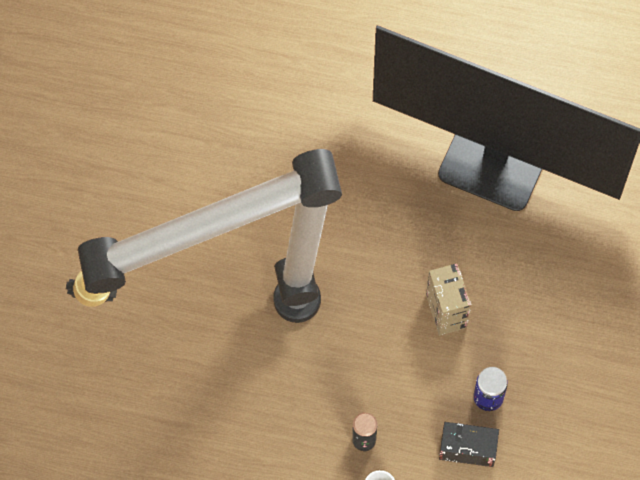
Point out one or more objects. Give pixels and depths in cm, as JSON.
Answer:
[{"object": "box", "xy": [469, 444], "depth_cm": 453.7}]

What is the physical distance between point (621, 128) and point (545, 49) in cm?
62.5

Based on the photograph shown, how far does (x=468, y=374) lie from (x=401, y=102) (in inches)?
25.03

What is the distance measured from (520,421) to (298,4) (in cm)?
115.3

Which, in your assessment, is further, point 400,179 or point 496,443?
point 400,179

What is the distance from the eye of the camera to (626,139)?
442.3 centimetres

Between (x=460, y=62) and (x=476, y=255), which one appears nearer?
(x=460, y=62)

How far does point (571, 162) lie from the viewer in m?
4.643

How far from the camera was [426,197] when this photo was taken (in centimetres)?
482.9

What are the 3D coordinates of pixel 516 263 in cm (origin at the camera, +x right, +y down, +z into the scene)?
(45.0, 5.4, 477.0)

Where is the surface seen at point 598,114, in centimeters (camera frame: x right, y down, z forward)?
(58.5, -26.4, 437.9)

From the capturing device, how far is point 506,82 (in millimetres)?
4422

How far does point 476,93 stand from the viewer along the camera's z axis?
453.2 cm

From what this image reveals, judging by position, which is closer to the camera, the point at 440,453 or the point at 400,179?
the point at 440,453

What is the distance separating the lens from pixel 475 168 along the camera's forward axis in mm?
4843

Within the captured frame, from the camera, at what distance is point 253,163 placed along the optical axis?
4.862 meters

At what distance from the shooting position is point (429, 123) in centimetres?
478.1

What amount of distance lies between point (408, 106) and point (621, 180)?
0.514m
